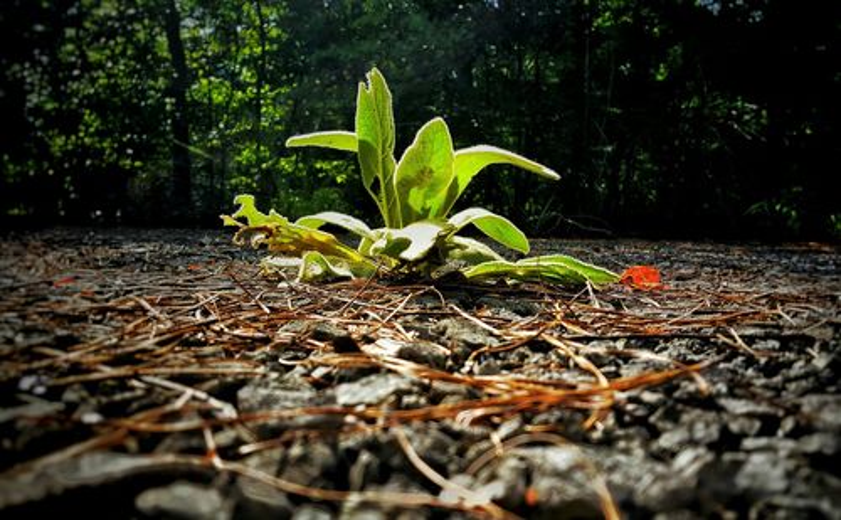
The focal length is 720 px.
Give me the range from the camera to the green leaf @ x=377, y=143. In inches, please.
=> Close to 16.7 inches.
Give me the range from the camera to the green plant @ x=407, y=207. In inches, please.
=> Close to 17.0 inches.
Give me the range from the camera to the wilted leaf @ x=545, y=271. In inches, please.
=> Close to 15.9 inches.
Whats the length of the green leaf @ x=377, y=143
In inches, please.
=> It's about 3.6 inches long.
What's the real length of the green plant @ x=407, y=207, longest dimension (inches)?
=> Approximately 8.8 inches.
